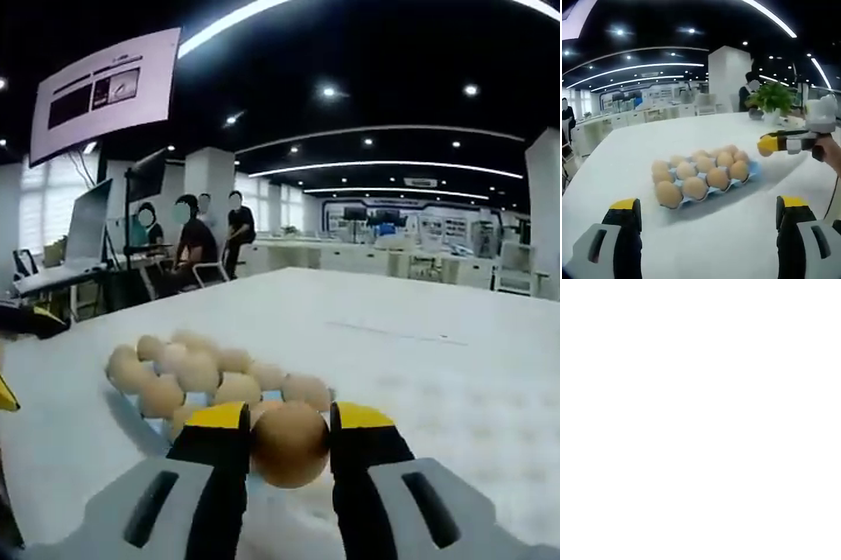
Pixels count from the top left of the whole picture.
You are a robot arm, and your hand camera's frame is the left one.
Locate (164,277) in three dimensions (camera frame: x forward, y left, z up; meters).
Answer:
(1.985, 1.002, 0.032)

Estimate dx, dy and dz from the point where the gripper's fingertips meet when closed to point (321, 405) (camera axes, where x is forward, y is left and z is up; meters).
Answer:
(0.061, -0.018, -0.045)

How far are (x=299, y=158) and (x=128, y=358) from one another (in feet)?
18.603

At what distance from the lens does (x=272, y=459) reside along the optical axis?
0.081m

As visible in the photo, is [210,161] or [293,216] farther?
[293,216]

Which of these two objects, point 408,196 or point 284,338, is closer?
point 284,338

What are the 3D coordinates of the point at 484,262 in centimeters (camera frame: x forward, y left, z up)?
(190.4, -211.8, 20.1)

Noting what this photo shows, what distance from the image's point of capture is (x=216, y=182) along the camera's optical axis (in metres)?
4.182

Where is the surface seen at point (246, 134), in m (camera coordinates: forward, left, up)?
(3.927, 0.629, 2.664)

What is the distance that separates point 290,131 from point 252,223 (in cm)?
186.3

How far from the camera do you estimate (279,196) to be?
18.710 feet

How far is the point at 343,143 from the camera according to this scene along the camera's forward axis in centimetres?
413.2

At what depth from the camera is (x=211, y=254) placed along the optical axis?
2.203 m

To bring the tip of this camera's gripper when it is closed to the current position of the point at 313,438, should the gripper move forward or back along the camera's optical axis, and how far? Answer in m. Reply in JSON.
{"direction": "back", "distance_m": 0.038}

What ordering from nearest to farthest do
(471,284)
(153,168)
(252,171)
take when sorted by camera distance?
(153,168), (471,284), (252,171)

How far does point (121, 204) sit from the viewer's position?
3.745 m

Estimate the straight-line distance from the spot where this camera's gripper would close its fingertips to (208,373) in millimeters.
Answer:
126

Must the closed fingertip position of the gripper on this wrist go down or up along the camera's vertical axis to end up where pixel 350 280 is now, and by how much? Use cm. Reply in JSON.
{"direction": "up", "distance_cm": 5.9}

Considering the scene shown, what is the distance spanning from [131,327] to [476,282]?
2772 millimetres

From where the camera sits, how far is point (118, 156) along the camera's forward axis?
3.650 m

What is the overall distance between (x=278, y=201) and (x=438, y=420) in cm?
590.5

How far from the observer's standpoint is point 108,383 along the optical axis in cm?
24.6

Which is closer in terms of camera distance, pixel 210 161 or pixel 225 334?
pixel 225 334

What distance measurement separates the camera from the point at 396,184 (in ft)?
16.426

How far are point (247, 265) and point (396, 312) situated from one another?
3048 mm

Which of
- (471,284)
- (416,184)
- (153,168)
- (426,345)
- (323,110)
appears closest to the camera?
(426,345)

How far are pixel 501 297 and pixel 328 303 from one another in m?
0.648
